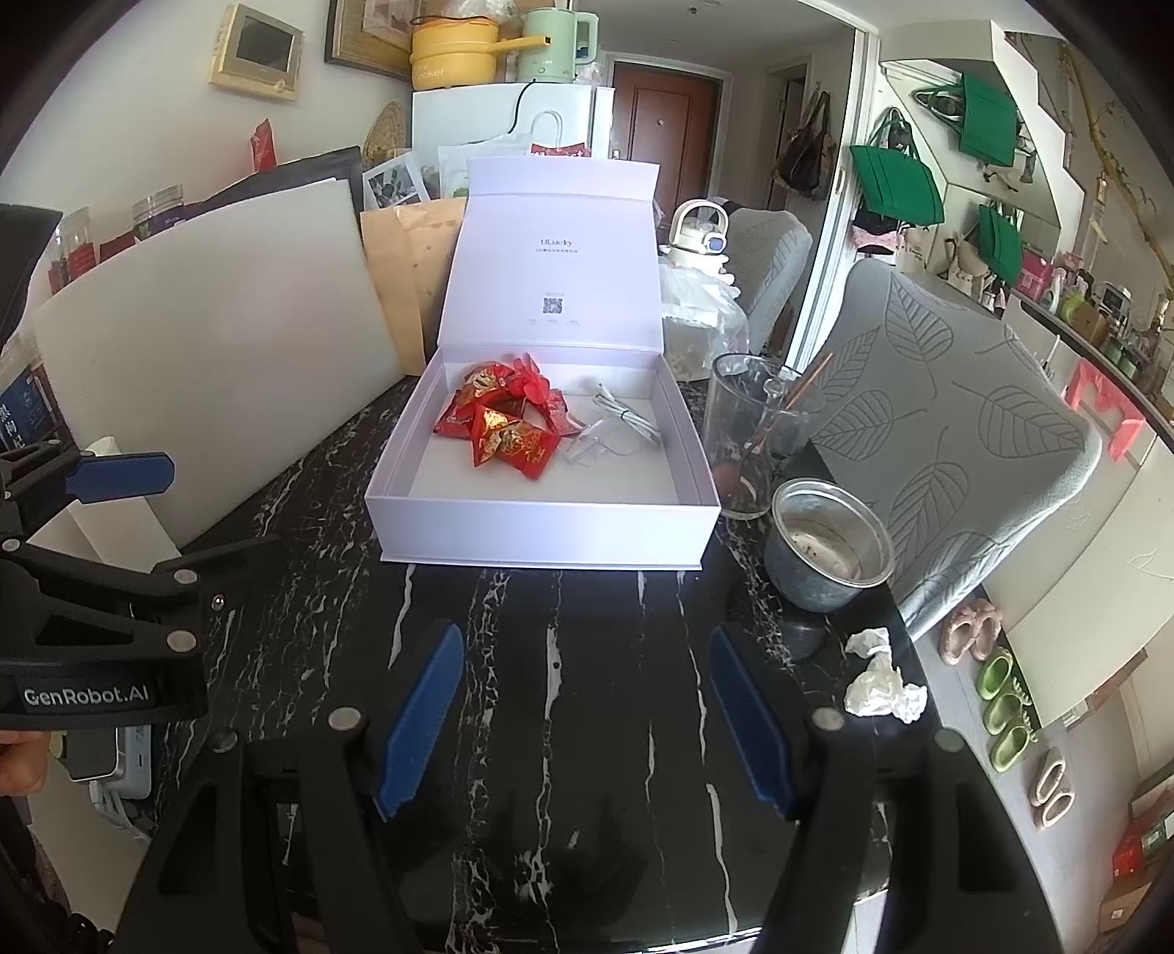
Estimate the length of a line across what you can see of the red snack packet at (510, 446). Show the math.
Physical size ≈ 6.8 cm
Endpoints: (472, 432), (549, 461)
Size in the image = √((549 − 472)² + (461 − 432)²) = 82 px
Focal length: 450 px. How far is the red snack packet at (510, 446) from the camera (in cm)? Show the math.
Depth = focal length × physical size ÷ size in the image = 450 × 6.8 ÷ 82 = 37.3 cm
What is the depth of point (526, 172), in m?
0.42
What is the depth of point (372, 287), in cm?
40.3
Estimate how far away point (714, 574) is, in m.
0.31
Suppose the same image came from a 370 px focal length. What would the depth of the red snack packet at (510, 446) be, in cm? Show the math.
Depth = focal length × physical size ÷ size in the image = 370 × 6.8 ÷ 82 = 30.7 cm
